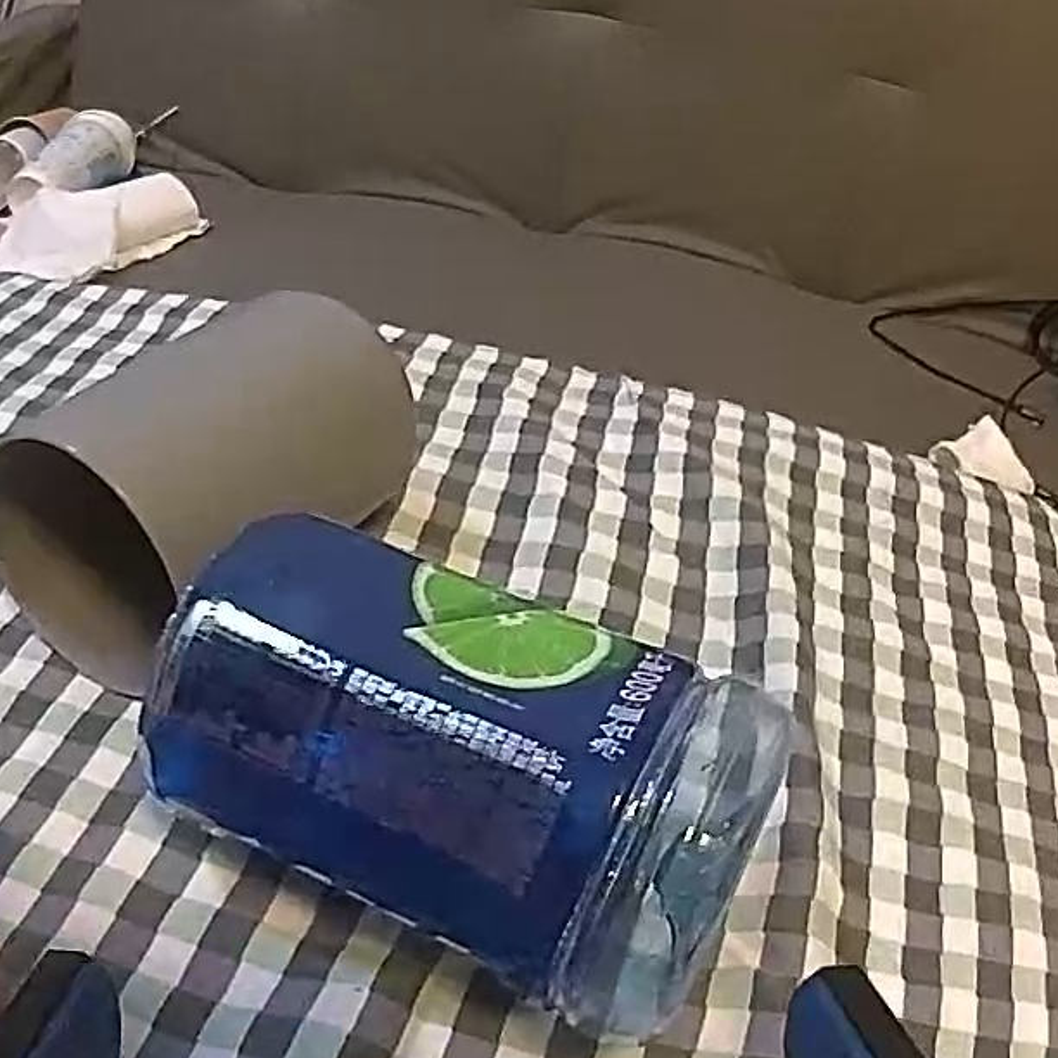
1. Tell me the actual length of the blue bottle at (538, 785).
Around 108 mm
2. Could you estimate how far the blue bottle at (538, 785) is from the camera?
Around 167 mm
3. What distance is there between the grey cup at (279, 403) and the lime label at (479, 630)?
Around 91 mm
